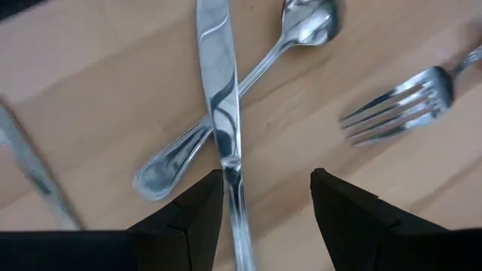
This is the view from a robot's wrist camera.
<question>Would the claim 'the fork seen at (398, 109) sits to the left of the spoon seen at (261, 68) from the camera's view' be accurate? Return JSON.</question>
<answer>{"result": "no"}</answer>
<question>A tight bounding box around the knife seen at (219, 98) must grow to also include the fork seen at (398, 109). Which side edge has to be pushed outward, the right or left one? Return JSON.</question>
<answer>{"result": "right"}</answer>
